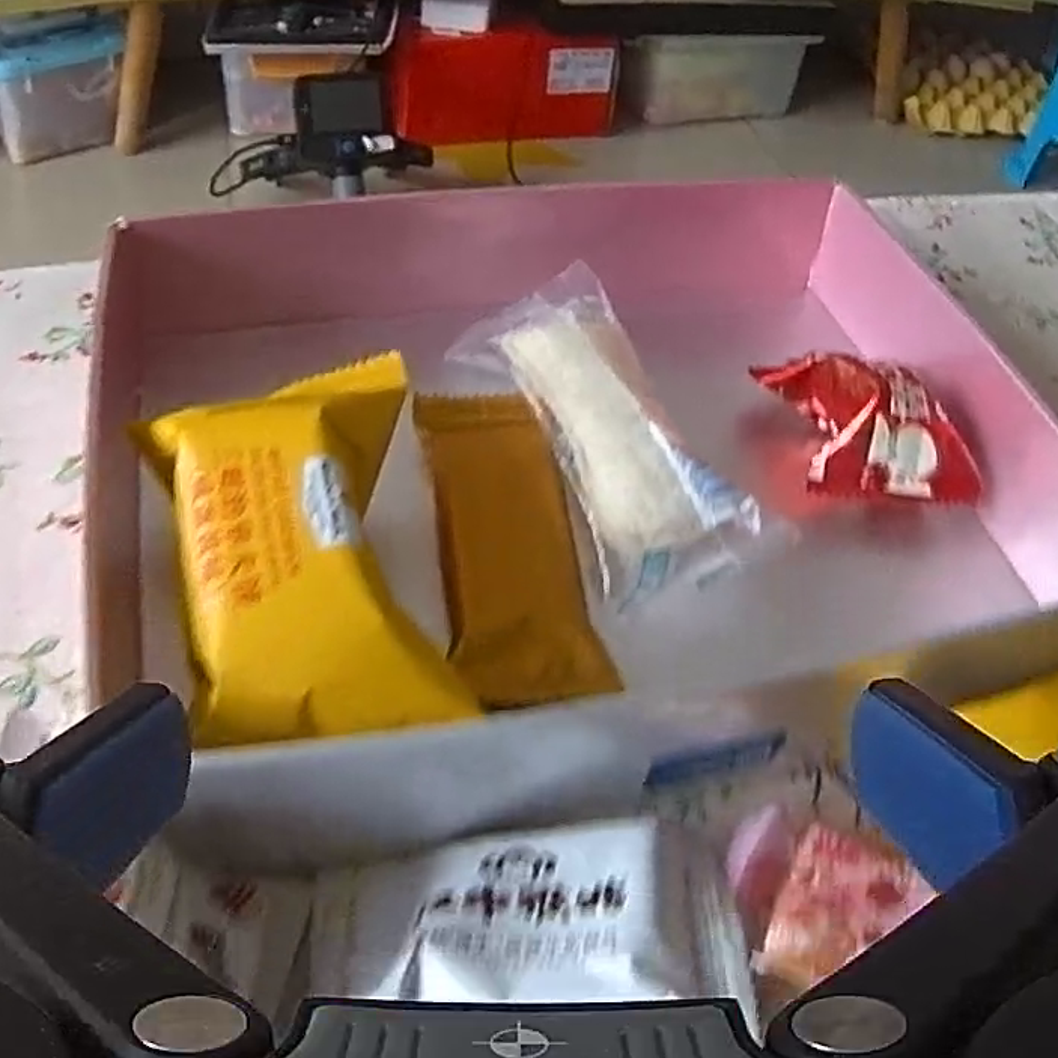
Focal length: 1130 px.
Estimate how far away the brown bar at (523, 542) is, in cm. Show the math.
Actual span ≈ 3.6 cm
Opposite edges: (439, 559), (575, 532)
Span in the image = √((575 - 439)² + (559 - 532)²) = 139 px
Depth = focal length × actual span / span in the image = 1130 × 3.6 / 139 = 29.3 cm
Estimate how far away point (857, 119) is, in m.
1.303
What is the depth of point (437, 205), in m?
0.353
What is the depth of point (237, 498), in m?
0.244
